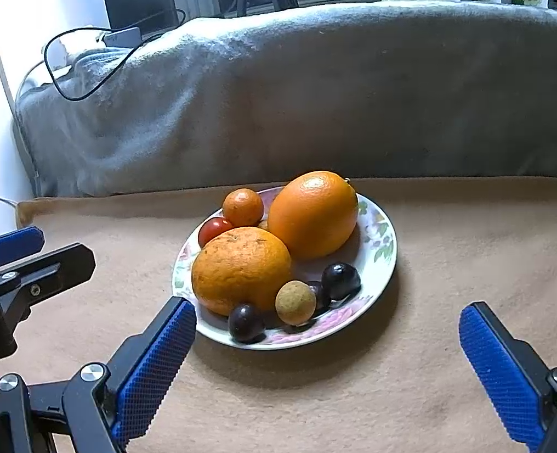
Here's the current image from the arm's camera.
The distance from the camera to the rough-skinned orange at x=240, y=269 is 21.5 cm.
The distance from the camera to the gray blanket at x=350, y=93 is 28.0 cm.
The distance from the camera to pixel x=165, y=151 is 34.9 cm.
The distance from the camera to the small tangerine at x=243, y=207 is 28.9 cm.
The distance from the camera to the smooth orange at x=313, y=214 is 24.5 cm.
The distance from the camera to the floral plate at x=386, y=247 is 24.1 cm.
